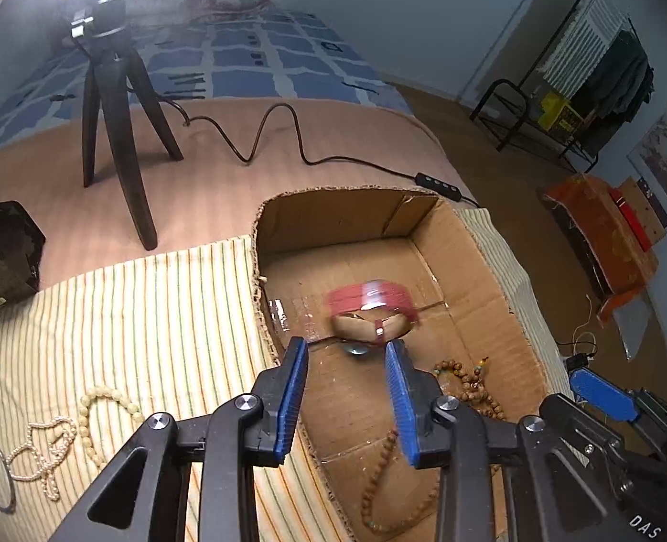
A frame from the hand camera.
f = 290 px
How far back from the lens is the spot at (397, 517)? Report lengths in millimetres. It's roughly 148 mm from the lens.
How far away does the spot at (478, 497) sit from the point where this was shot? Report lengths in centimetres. About 4.2 cm.
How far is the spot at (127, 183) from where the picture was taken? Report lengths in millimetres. It's about 179 mm away.
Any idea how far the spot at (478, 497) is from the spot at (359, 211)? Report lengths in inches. 8.4 in
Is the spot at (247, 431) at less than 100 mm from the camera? yes
